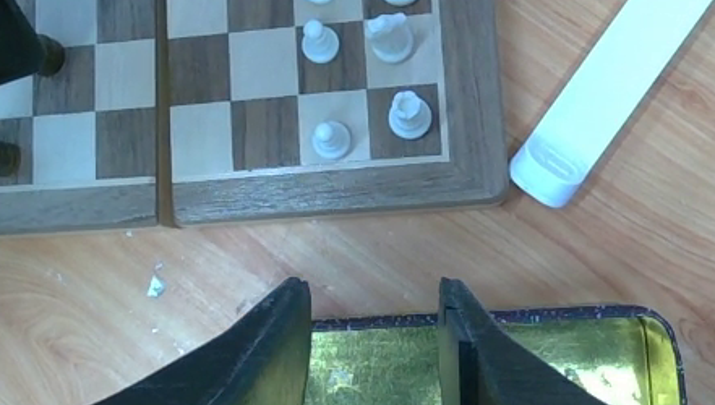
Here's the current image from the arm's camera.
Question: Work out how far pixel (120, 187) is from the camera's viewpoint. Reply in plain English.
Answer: The range from the camera to pixel (120, 187) is 12 in.

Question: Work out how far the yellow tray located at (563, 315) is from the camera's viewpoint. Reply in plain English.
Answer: The range from the camera to the yellow tray located at (563, 315) is 10 in.

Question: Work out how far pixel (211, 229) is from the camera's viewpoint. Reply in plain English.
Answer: The range from the camera to pixel (211, 229) is 13 in.

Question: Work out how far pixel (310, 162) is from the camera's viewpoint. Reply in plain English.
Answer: The range from the camera to pixel (310, 162) is 12 in.

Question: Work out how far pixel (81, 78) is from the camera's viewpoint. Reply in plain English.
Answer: The range from the camera to pixel (81, 78) is 13 in.

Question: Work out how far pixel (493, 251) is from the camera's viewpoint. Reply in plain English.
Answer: The range from the camera to pixel (493, 251) is 12 in.

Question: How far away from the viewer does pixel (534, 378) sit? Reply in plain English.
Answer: The camera sees pixel (534, 378) at a depth of 4 in.

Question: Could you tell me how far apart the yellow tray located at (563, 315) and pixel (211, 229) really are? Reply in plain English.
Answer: distance from the yellow tray located at (563, 315) to pixel (211, 229) is roughly 7 in

